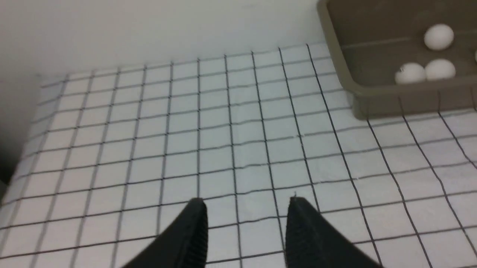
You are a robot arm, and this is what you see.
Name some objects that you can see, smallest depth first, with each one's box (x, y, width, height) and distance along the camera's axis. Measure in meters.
1. white ball: [425, 59, 31, 22]; 0.469 m
2. white ball: [395, 63, 31, 21]; 0.471 m
3. white ball: [424, 24, 30, 27]; 0.506 m
4. brown tray: [317, 0, 160, 119]; 0.547 m

